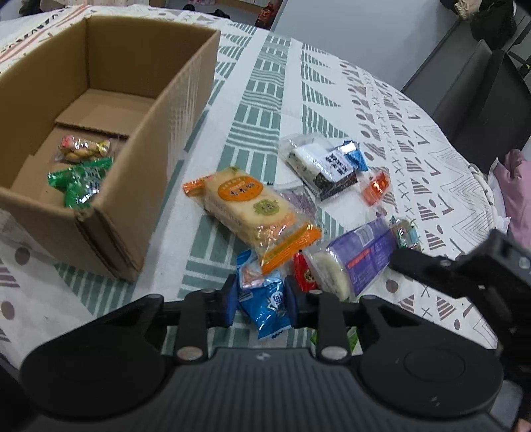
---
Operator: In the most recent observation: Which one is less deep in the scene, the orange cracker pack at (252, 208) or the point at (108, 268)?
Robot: I'd say the point at (108, 268).
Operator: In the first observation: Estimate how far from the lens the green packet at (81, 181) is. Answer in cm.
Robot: It's about 12.2 cm away.
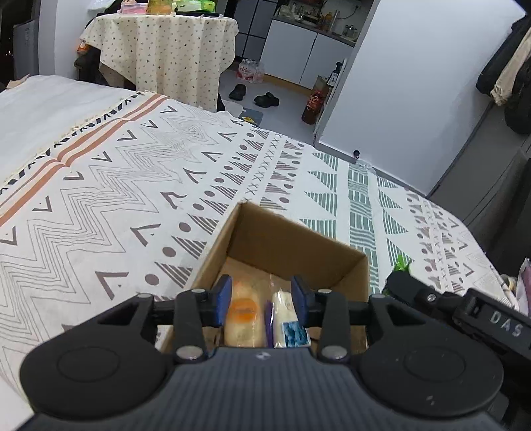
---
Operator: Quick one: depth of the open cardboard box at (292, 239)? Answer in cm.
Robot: It's 25.8 cm away.
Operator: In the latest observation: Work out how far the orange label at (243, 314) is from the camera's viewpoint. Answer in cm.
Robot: That's 22.7 cm.
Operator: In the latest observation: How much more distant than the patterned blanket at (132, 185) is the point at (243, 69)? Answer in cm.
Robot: The point at (243, 69) is farther by 176.5 cm.
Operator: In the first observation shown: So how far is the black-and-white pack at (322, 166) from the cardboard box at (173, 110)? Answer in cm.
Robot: Roughly 14.4 cm in a straight line.
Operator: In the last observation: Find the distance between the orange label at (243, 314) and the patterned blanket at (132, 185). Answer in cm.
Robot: About 27.6 cm apart.
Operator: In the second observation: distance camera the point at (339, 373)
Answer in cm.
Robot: Roughly 5.0 cm.
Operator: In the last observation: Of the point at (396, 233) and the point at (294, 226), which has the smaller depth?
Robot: The point at (294, 226) is nearer the lens.
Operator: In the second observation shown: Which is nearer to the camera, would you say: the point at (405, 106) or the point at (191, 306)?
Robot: That would be the point at (191, 306).
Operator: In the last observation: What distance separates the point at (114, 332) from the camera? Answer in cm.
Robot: Roughly 6.0 cm.
